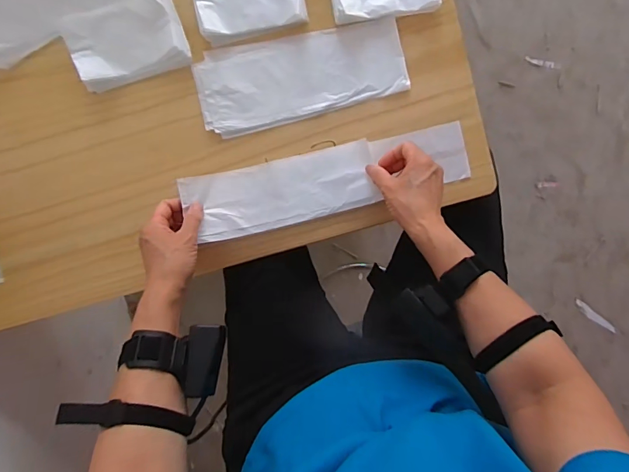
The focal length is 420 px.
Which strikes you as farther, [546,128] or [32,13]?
[546,128]

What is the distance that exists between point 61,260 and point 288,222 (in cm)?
29.7

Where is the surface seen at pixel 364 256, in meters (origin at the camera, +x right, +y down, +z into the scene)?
(0.125, 0.049, 1.017)

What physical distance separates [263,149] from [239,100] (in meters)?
0.07

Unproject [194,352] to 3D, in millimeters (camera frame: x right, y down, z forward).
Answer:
(-118, 115, 420)

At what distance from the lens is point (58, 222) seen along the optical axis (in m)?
0.56

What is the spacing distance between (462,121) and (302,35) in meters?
0.23

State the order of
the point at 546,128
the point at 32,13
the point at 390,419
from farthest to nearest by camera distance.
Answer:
the point at 546,128 → the point at 32,13 → the point at 390,419

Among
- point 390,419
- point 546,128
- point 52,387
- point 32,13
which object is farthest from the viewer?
point 546,128

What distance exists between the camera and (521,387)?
0.35 metres

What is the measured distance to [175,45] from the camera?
1.656 ft

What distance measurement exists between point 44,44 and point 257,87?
253 mm

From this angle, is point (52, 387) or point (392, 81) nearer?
point (392, 81)

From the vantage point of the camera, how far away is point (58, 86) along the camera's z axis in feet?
1.72

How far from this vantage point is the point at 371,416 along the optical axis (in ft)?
1.38

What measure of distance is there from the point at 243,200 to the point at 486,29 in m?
0.79

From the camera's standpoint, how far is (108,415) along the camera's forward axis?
1.232 ft

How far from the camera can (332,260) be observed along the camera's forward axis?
1.04 m

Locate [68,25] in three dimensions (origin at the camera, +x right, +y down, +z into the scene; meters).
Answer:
(-0.292, -0.251, 0.515)

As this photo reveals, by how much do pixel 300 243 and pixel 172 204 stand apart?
6.50 inches

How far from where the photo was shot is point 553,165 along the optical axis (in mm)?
973

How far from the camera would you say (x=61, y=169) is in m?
0.55

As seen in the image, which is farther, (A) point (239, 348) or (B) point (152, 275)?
(A) point (239, 348)
